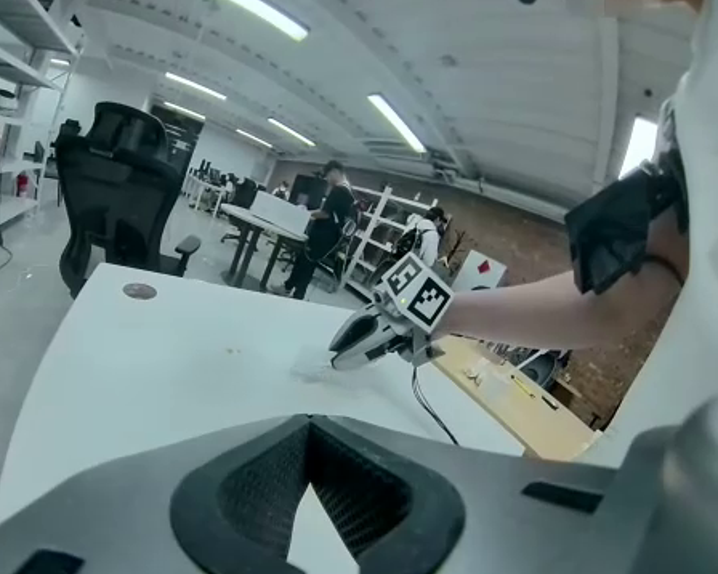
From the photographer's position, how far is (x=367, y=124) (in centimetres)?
393.7

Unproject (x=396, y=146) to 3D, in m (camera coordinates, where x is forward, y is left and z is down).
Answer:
(4.144, -0.751, -2.514)

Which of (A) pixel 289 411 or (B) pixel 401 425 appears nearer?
(A) pixel 289 411

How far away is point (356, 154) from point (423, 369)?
5467 millimetres

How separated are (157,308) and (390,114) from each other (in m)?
3.275

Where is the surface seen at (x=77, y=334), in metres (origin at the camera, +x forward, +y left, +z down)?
(0.163, 0.324, 0.053)

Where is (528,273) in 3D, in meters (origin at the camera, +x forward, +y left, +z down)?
(3.338, -2.470, -0.213)

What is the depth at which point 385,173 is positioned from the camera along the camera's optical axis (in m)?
5.014

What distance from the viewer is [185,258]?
0.980m

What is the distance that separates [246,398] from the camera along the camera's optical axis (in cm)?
25.2

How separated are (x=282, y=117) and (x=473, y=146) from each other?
3.780 m

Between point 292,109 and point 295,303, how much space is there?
515.3 cm

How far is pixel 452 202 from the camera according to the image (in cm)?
416.6

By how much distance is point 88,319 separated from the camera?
19.0cm

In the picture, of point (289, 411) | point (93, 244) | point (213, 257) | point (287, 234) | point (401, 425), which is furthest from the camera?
point (213, 257)

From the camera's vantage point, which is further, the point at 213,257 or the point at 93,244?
the point at 213,257

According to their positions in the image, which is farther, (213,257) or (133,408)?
(213,257)

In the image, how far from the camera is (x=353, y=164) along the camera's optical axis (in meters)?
5.248

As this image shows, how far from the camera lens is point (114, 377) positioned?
0.528 ft

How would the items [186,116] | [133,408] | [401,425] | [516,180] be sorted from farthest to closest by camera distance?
1. [186,116]
2. [516,180]
3. [401,425]
4. [133,408]

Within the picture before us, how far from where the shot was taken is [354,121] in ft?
13.117

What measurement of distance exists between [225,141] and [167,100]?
6.156 feet

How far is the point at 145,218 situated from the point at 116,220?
113mm
